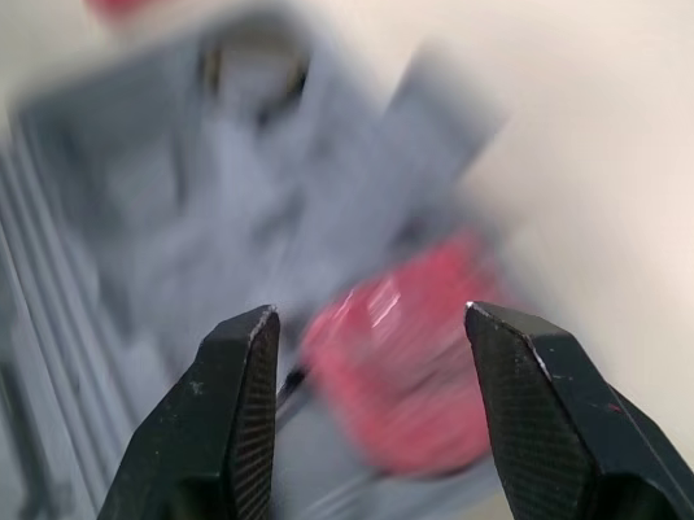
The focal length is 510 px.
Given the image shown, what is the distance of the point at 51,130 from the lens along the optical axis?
20.5 cm

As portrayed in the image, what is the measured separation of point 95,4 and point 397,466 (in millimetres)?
272

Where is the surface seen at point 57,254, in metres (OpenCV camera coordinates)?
(-0.103, -0.002, 0.176)

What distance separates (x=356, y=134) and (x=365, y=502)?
5.19 inches

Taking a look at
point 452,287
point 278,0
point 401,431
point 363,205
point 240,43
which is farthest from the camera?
point 278,0

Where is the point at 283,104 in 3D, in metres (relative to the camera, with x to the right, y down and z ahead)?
(-0.027, -0.065, 0.213)

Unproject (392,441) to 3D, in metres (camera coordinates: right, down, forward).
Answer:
(0.012, 0.050, 0.138)

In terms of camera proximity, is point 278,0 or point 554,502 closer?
point 554,502

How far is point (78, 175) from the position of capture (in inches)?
7.94

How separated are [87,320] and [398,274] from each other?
0.343 ft

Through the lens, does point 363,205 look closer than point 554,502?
No

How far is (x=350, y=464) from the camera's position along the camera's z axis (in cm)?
14.8

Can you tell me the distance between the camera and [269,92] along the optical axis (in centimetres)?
21.6

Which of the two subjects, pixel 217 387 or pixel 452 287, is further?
pixel 452 287

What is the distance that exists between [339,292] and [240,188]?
6.1cm

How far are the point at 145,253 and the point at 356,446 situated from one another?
103 millimetres

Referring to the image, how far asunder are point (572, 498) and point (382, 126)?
155mm

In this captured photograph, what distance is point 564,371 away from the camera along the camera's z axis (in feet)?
0.225

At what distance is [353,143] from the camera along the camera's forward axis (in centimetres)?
19.9

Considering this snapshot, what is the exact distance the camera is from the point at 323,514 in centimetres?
13.9

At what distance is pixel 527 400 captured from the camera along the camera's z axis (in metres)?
0.072

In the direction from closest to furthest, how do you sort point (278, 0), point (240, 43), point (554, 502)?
1. point (554, 502)
2. point (240, 43)
3. point (278, 0)

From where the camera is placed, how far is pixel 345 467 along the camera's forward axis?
148 mm
